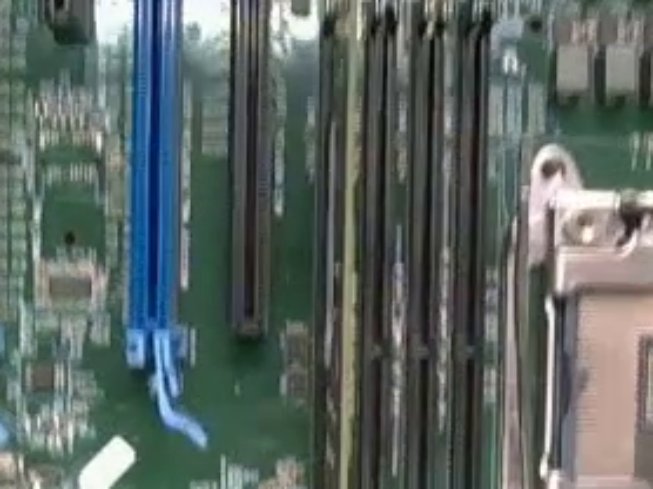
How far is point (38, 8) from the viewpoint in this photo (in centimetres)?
20.2

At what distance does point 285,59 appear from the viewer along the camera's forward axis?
0.681 feet

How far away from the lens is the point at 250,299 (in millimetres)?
201

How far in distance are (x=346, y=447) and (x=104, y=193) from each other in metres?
0.078

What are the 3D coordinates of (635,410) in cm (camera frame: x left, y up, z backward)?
(-6.9, -3.7, -20.7)

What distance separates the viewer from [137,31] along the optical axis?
7.87 inches

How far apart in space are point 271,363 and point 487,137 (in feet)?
0.228

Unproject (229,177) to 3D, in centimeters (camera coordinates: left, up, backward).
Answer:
(2.2, 1.5, -20.6)

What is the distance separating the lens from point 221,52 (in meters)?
0.208

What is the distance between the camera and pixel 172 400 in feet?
0.628

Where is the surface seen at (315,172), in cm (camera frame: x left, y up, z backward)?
(0.2, 1.6, -20.7)

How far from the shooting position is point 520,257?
208mm

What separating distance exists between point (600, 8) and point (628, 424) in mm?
93

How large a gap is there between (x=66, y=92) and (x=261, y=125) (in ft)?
0.144

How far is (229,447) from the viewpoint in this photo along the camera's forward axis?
204mm

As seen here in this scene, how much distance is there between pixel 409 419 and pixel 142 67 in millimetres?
96

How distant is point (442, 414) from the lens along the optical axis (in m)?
0.205

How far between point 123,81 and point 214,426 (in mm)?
79
